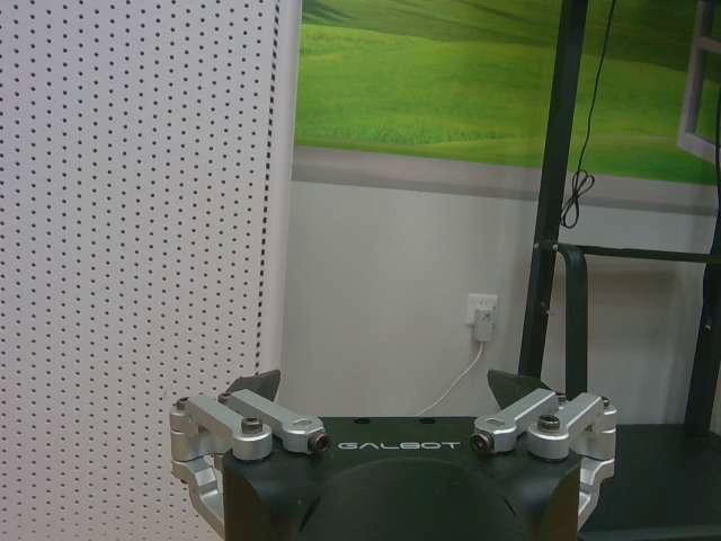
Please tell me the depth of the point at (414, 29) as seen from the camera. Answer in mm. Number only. 1074
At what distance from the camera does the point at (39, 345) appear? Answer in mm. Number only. 548
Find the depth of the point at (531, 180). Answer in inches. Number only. 46
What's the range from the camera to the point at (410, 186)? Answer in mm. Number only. 1121
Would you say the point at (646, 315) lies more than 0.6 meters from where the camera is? yes
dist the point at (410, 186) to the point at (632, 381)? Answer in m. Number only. 0.87
